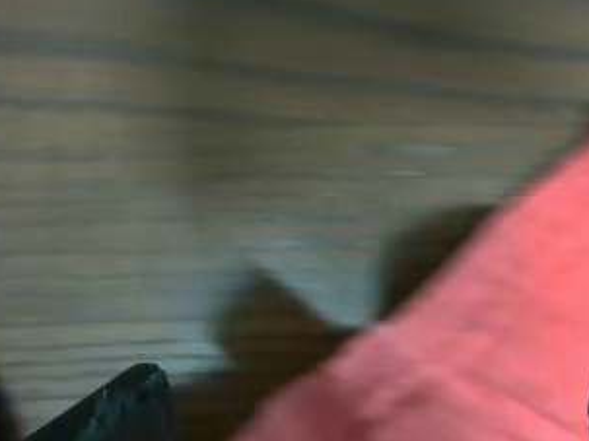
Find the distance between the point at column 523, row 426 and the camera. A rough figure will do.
about 7 in
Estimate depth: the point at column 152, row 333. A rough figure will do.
about 7 in
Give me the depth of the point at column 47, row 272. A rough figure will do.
about 7 in
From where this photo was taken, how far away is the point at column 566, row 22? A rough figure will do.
about 6 in
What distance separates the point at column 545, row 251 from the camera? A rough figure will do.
about 6 in
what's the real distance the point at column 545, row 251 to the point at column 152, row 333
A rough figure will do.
about 4 in
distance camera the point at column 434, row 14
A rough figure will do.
about 6 in
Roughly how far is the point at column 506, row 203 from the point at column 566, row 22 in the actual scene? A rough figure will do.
about 2 in
